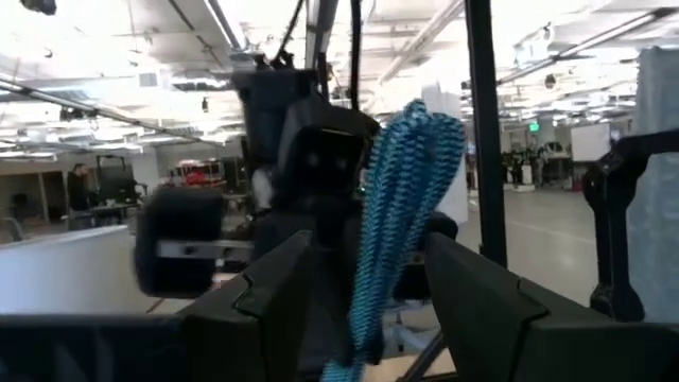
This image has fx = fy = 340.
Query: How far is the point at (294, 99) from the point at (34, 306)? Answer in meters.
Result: approx 0.370 meters
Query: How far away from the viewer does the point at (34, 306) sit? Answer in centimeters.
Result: 36.6 centimeters from the camera.
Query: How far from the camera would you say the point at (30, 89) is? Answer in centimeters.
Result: Its depth is about 411.4 centimeters.
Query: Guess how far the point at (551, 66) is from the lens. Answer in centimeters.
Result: Approximately 493.2 centimeters.
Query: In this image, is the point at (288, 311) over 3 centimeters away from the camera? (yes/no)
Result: Yes.
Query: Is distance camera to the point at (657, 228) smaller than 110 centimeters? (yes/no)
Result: No.
